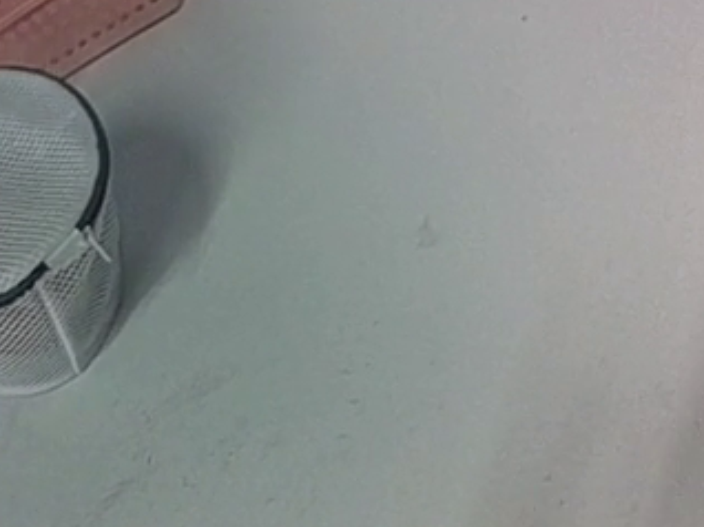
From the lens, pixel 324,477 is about 36.0 cm away.
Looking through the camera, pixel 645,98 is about 40.9 cm away.
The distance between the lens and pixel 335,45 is 52.5 cm.
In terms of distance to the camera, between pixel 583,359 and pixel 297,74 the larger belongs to pixel 297,74.
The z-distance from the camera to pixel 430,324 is 38.5 cm.
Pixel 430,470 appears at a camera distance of 34.5 cm.
